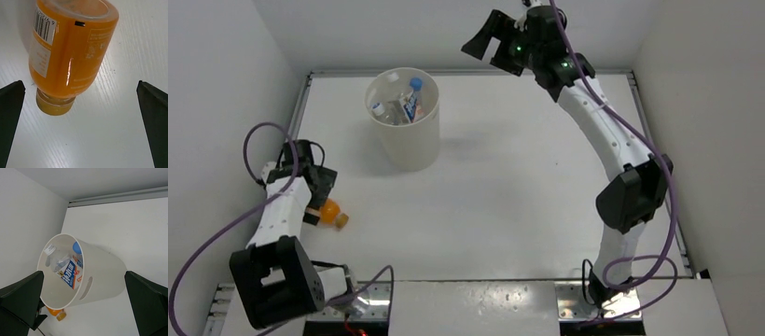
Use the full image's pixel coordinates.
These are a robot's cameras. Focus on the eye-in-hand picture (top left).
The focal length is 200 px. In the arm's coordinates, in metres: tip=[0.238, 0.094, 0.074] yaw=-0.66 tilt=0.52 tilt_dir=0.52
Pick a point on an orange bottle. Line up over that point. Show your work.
Orange bottle: at (71, 46)
Going straight down, the gripper lands at: (77, 79)
Offset right in the image ≈ -0.005 m
Offset up in the image ≈ 0.031 m
Image right, in the arm's axes = (cos(yaw), sin(yaw)) = (cos(-0.66), sin(-0.66)) = (0.790, -0.613)
Image up, in the arm's axes = (-sin(yaw), cos(yaw)) = (0.613, 0.790)
Move = offset right × image right + offset up × image up = -0.005 × (0.790, -0.613) + 0.031 × (0.613, 0.790) = (0.015, 0.028) m
Goal = tip + move = (0.238, 0.094) + (0.015, 0.028) = (0.253, 0.122) m
Distance to move = √(0.015² + 0.028²) = 0.032 m
Lined up before the move (within 0.02 m)? 0.032 ≥ 0.02, so no
